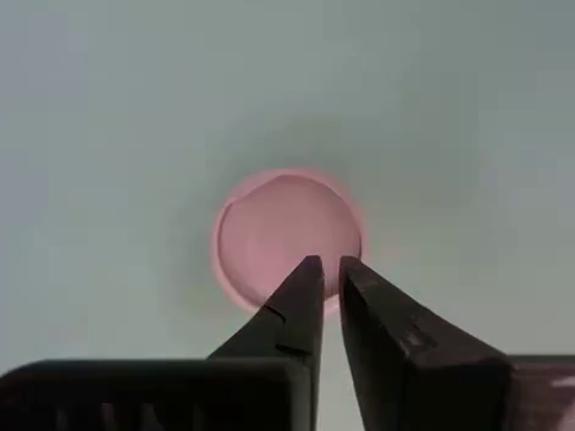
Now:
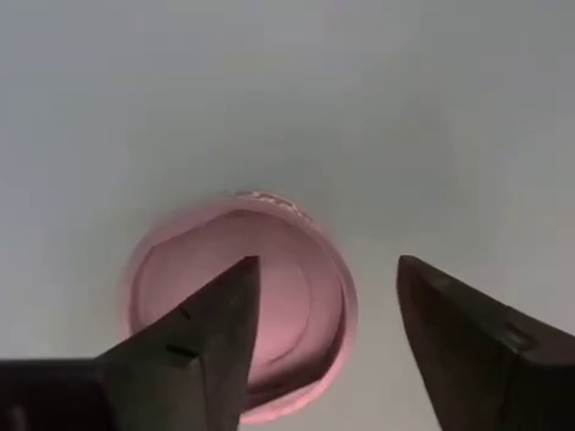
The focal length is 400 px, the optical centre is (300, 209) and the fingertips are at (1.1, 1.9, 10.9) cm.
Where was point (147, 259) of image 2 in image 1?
[225, 216]
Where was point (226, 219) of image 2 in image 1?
[277, 180]
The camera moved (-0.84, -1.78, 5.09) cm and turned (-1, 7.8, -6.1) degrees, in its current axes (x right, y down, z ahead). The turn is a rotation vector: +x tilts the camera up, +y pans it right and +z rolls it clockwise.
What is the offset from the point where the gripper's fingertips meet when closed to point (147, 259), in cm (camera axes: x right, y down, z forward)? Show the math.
Same point in image 1: (225, 216)
Lens distortion: small
Corrected for the turn = (225, 216) rotated by (1, -7.8, 6.1) degrees = (167, 198)
Parallax in y = 198 − 259 = -61 px
Pixels from centre = 198 − 209 = -11 px
Depth = (focal length × move down − pixels from centre × move ahead) ÷ parallax = (400 × (-1.78) − (-11) × 5.09) ÷ (-61) = (-712 − (-55.99)) ÷ (-61) = -656.01 ÷ (-61) = 10.8 cm
Right of the camera = (x − centre x) × depth ÷ focal length = (147 − 300) × 10.8 ÷ 400 = -4.1 cm
Down from the camera = (y − centre y) × depth ÷ focal length = (259 − 209) × 10.8 ÷ 400 = 1.4 cm
From the fingertips = (right, down, depth) − fingertips = (-4.1, 1.4, 10.8) − (1.1, 1.9, 10.9) = (-5.2, -0.5, -0.1) cm
Between the fingers? no
